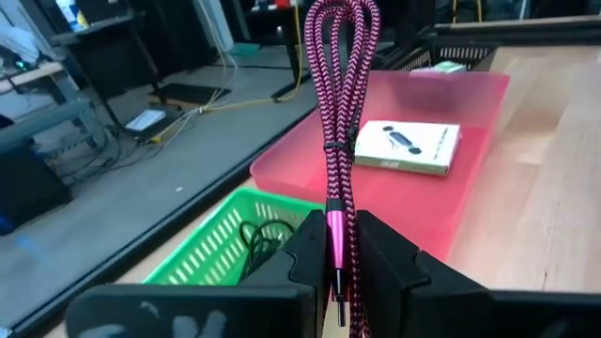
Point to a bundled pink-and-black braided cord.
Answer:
(340, 94)

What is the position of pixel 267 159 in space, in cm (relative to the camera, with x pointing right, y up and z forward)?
(-3.7, 1.3, 30.7)

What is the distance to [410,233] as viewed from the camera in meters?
0.273

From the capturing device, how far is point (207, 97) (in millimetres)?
3288

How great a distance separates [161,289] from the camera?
0.116 feet

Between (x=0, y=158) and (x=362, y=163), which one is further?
(x=0, y=158)

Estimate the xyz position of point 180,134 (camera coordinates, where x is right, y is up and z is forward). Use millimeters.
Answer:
(-1091, 333, 2698)

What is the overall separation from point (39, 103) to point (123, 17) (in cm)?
106.6

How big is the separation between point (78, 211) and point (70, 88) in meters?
1.259

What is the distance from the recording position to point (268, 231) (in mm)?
273

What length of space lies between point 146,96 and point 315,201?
4.004 metres

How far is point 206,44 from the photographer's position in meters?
4.278

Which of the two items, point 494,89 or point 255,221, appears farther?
point 494,89

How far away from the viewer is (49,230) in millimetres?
1922

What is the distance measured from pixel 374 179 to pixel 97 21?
3492 millimetres

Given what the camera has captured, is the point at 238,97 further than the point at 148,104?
No

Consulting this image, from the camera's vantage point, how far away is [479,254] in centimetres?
24.1

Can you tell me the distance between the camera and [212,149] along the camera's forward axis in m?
2.313
